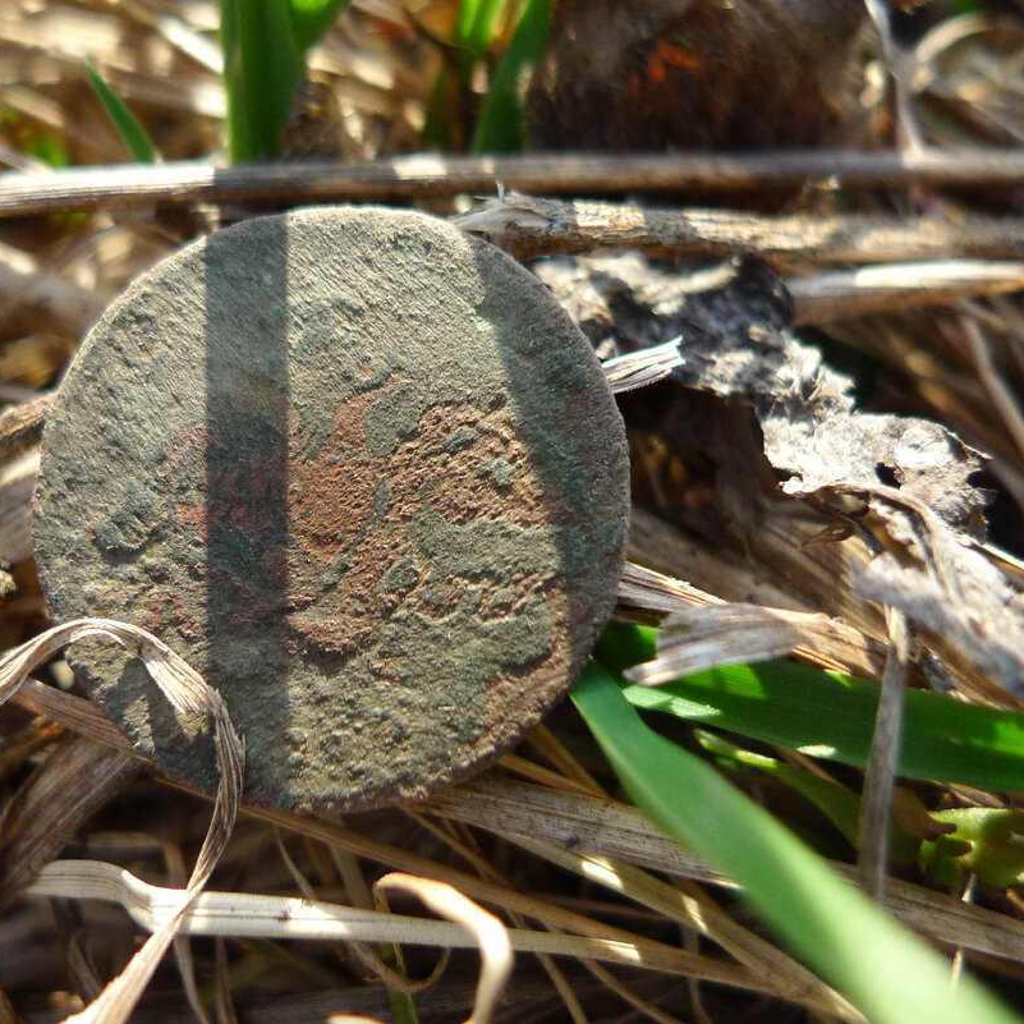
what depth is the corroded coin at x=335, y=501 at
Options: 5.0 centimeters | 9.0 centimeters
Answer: 5.0 centimeters
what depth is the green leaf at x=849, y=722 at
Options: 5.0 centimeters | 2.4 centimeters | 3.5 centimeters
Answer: 5.0 centimeters
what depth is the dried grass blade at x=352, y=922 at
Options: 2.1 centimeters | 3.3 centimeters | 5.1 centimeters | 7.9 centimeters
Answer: 5.1 centimeters
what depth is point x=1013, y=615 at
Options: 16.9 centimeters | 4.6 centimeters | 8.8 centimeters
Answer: 4.6 centimeters
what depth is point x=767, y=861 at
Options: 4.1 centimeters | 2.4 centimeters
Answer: 4.1 centimeters
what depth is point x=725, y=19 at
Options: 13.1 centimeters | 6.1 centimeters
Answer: 6.1 centimeters
